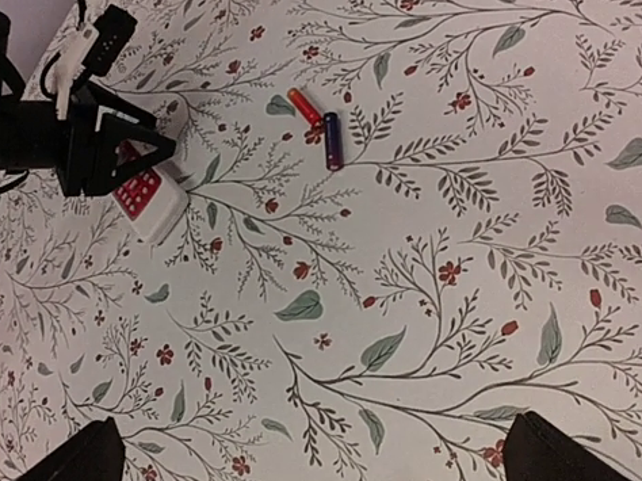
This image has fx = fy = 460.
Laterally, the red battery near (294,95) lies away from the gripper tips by one centimetre to the left.
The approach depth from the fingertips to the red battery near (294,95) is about twenty-nine centimetres.
